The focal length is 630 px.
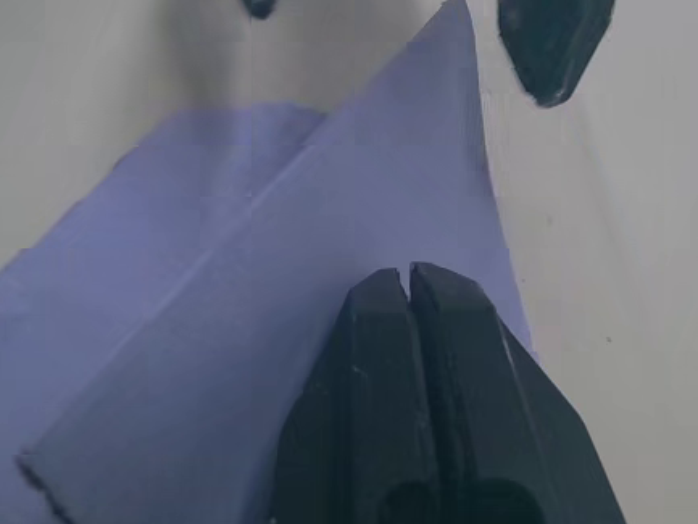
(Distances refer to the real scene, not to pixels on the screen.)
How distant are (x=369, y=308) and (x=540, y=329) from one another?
0.070m

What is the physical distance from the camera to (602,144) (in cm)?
19.7

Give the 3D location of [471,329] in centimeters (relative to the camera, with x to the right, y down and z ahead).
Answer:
(1.4, 0.8, 7.3)

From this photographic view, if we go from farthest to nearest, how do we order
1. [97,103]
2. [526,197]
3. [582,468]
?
[526,197]
[97,103]
[582,468]

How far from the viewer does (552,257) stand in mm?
149

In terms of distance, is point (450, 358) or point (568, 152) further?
point (568, 152)

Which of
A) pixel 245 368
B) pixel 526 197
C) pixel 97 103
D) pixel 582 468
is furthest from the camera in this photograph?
pixel 526 197

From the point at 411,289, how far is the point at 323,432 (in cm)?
2.4

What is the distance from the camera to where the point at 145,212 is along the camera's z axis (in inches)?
3.87

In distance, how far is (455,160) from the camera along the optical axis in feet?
0.444

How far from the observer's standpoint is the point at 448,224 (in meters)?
0.126

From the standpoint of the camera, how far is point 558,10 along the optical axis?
4.11 inches

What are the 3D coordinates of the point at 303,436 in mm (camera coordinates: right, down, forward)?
(-5, 18, 66)

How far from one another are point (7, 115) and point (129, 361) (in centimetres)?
4.9

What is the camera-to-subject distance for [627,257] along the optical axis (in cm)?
17.0

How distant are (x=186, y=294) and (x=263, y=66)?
6.5 cm

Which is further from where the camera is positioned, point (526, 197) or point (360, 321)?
point (526, 197)

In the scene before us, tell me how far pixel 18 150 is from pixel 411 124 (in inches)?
2.96

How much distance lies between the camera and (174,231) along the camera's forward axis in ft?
0.317

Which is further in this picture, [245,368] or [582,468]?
[245,368]

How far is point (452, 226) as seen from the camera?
126 millimetres

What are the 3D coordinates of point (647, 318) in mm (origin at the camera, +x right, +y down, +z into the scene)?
(75, 14, 159)

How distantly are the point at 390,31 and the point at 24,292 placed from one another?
0.117 meters
